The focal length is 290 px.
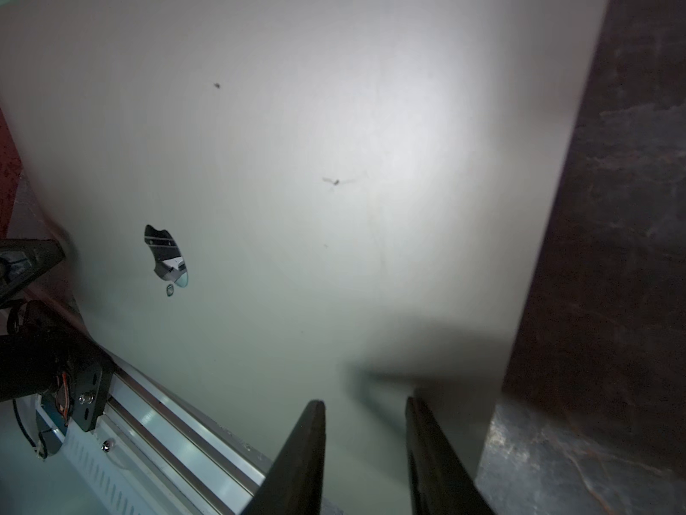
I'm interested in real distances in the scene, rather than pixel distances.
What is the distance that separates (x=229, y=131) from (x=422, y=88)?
0.232ft

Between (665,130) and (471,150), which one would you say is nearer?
(471,150)

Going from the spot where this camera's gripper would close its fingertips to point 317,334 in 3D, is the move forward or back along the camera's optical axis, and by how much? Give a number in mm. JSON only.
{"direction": "forward", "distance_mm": 19}

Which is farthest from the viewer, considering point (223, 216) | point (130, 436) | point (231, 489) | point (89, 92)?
point (130, 436)

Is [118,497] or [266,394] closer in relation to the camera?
[266,394]

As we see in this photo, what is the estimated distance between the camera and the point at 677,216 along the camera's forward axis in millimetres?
120

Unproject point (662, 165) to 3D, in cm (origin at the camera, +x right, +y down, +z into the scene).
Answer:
(14.9, -4.0, 12.3)

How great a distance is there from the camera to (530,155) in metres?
0.06

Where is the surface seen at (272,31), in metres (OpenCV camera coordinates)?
(-0.020, -0.060, 0.083)

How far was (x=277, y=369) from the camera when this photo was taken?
0.446 ft

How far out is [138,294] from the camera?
0.20 m

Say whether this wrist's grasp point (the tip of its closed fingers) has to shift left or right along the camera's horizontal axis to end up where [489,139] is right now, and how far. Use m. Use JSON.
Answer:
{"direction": "right", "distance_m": 0.026}

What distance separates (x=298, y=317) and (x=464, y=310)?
0.06 metres

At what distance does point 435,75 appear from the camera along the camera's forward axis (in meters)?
0.06

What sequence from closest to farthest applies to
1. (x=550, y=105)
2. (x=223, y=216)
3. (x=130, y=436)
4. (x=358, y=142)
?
(x=550, y=105)
(x=358, y=142)
(x=223, y=216)
(x=130, y=436)

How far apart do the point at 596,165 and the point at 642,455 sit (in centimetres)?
12.6

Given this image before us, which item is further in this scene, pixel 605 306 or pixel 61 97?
pixel 61 97

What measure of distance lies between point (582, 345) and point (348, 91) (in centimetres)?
15.1

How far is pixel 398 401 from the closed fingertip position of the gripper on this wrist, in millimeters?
17

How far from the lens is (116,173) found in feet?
0.53

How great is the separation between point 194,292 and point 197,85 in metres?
0.09

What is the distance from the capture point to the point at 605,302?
130 millimetres

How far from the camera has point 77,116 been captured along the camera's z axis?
0.537 ft

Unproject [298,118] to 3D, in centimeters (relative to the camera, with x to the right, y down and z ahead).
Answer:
(-1.3, -3.9, 8.8)

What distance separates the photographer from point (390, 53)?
68 millimetres

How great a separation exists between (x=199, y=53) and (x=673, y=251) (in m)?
0.21

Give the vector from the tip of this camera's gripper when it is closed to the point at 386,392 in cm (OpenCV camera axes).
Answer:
(0.9, -0.2, 1.2)
